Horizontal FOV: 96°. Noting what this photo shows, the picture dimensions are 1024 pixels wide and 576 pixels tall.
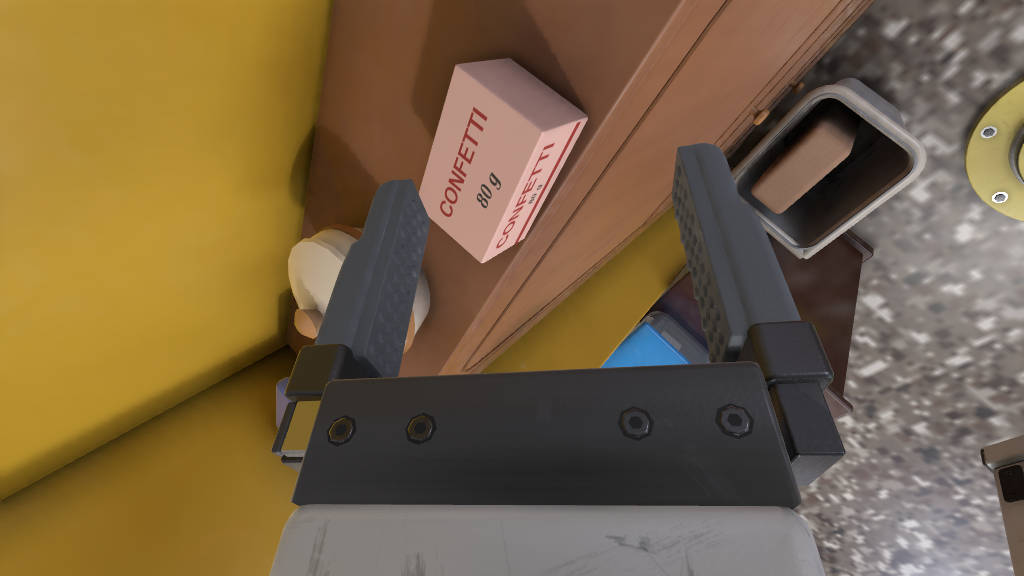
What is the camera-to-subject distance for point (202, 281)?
1.083 ft

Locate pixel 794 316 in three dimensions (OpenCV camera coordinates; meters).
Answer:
(0.049, 0.005, 0.081)

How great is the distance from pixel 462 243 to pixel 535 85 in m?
0.074

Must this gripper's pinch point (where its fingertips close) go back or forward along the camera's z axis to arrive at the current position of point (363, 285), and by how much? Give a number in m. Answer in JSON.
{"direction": "back", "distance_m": 0.024}

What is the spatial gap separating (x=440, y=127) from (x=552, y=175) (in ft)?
0.168

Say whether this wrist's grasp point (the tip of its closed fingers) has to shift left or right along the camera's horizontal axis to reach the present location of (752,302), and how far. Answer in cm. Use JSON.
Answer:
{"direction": "right", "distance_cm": 3.5}

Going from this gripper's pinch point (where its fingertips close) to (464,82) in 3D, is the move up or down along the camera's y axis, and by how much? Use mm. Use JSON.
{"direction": "up", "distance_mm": 49}

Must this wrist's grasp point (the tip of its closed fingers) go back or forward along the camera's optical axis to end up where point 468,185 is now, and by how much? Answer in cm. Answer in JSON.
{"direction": "forward", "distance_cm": 6.7}

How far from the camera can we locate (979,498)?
1.400m

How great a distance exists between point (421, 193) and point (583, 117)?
0.080m

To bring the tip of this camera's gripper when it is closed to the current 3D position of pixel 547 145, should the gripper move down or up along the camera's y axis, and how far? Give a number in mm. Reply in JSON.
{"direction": "up", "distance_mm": 26}

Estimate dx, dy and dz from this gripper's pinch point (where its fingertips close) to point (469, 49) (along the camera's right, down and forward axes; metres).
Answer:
(-0.027, -0.079, 0.080)

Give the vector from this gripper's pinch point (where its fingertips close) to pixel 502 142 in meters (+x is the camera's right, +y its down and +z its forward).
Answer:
(-0.012, -0.027, 0.048)

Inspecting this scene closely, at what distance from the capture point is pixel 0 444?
0.301 m

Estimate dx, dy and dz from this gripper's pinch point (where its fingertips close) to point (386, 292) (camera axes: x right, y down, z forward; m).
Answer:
(-0.037, 0.029, -0.022)

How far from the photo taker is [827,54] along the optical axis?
1.176 metres

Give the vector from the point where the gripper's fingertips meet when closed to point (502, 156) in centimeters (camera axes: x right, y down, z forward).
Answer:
(-1.2, -2.3, 5.1)

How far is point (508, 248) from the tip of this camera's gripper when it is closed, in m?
0.118

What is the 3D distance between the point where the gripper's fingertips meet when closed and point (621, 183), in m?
0.216

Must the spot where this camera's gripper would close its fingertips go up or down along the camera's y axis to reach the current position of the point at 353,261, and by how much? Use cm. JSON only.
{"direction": "down", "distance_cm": 2.2}
